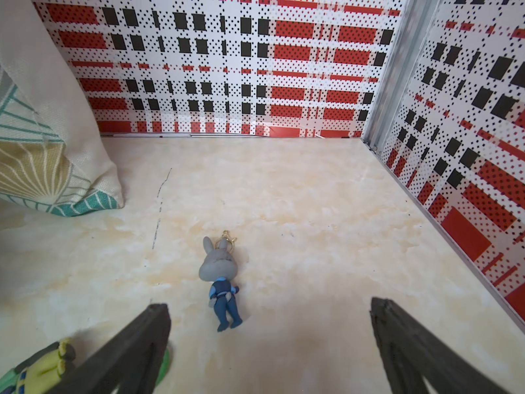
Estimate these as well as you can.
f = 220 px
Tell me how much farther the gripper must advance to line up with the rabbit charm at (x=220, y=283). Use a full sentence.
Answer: Measured along the approach axis, the fingertips are short of the rabbit charm at (x=220, y=283) by 7.7 centimetres.
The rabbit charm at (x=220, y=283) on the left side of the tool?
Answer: Yes.
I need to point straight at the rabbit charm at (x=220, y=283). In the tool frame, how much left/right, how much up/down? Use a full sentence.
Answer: The alignment correction needed for the rabbit charm at (x=220, y=283) in the gripper's own frame is 4.3 centimetres left and 6.4 centimetres down.
